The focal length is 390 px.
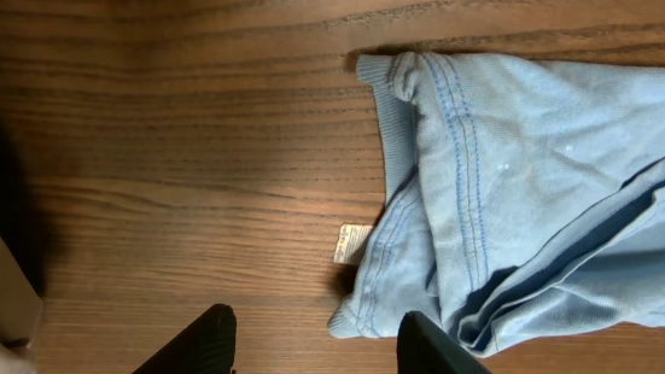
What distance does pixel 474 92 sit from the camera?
0.18 meters

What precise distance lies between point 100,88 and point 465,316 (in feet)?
0.74

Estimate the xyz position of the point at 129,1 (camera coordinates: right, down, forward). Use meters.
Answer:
(-0.074, -0.067, 0.139)

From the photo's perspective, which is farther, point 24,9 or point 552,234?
point 552,234

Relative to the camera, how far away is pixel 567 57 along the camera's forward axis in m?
0.17

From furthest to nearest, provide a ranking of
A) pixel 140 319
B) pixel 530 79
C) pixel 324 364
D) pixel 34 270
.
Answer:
pixel 324 364, pixel 140 319, pixel 34 270, pixel 530 79

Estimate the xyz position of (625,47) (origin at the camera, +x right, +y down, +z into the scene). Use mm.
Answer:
(129, -61, 175)

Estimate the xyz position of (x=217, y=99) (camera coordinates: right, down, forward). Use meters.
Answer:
(-0.048, -0.037, 0.162)

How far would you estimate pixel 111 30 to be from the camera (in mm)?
143

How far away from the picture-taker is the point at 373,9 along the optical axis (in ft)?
0.50

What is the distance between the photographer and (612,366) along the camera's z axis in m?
0.31

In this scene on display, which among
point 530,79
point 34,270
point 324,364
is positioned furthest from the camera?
point 324,364

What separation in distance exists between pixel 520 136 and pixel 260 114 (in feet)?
0.40

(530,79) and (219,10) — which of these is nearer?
(219,10)

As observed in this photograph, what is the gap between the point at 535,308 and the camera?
0.777 ft

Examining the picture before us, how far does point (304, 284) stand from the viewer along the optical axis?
223 mm

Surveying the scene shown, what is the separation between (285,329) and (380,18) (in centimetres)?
18.4

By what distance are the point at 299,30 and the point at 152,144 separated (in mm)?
80

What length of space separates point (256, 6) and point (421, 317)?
123mm

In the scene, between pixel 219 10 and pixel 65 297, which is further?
pixel 65 297

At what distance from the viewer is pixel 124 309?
0.22 m

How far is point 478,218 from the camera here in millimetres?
207

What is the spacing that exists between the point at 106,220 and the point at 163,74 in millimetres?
80
